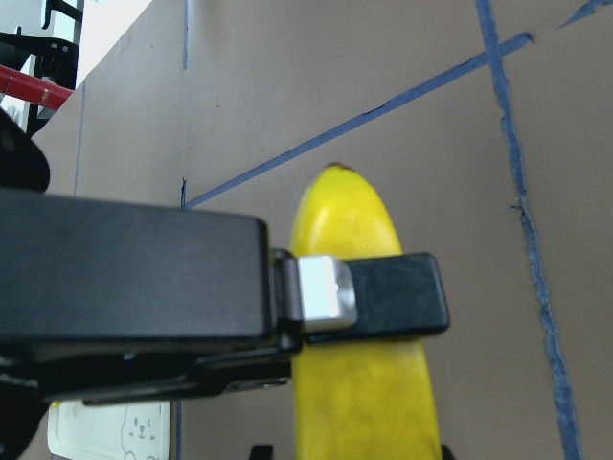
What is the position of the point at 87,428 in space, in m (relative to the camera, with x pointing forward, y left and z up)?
(0.646, 0.322, -0.293)

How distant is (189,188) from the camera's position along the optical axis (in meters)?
0.559

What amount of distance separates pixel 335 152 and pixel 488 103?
0.135 metres

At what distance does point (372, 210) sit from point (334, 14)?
355 mm

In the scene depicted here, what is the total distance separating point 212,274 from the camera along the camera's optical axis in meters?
0.081

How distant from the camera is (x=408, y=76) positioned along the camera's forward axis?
349 millimetres

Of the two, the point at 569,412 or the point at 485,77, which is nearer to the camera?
the point at 569,412

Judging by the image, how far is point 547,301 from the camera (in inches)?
10.05

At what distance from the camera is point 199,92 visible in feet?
1.903

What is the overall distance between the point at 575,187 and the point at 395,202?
4.77 inches

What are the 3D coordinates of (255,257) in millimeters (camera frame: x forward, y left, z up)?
(86, 10, -6)

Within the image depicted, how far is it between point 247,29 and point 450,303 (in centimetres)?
40.1

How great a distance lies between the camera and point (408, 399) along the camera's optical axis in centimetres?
11.1

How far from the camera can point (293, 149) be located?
43.1 cm

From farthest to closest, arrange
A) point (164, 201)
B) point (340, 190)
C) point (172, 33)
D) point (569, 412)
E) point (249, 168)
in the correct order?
point (172, 33), point (164, 201), point (249, 168), point (569, 412), point (340, 190)

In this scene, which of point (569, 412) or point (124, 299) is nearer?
point (124, 299)

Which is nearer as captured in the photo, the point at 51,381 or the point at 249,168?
the point at 51,381

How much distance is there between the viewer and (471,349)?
28.1 centimetres

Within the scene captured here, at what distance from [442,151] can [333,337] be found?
24.8cm

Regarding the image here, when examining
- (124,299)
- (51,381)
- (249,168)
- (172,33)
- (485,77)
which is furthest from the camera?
(172,33)

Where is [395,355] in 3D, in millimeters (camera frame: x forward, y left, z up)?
(112, -22, -32)

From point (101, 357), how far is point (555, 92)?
28.6 cm

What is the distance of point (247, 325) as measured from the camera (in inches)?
3.18
